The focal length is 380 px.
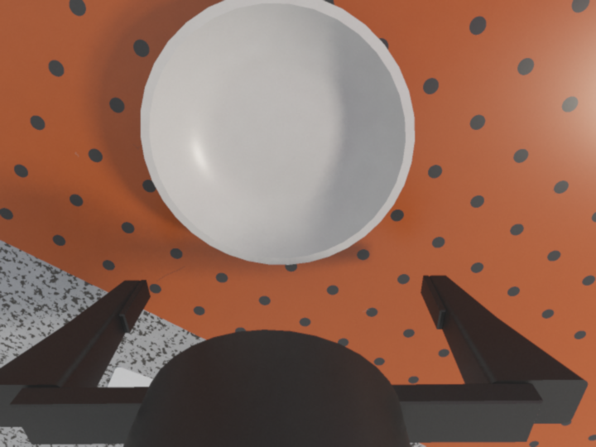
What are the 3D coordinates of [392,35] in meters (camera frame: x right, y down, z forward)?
(0.033, -0.066, 0.133)

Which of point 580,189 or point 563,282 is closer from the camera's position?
point 580,189

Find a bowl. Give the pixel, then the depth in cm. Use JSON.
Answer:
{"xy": [277, 129], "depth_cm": 14.4}

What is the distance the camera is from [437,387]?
0.320 feet

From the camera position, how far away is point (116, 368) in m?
0.208

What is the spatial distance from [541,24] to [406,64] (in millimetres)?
47

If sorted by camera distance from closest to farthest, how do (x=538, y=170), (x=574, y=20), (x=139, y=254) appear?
(x=574, y=20) → (x=538, y=170) → (x=139, y=254)

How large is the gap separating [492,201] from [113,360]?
0.679 ft

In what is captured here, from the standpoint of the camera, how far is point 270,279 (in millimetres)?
180

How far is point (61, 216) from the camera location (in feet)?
0.549

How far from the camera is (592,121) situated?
0.145m

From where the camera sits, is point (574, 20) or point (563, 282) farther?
point (563, 282)

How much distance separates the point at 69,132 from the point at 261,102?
0.259ft

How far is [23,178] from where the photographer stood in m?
0.160

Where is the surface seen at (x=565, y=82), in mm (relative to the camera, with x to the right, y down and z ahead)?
(98, -52, 139)

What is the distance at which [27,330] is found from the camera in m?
0.198

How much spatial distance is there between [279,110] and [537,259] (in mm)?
134

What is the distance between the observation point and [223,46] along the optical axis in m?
0.126
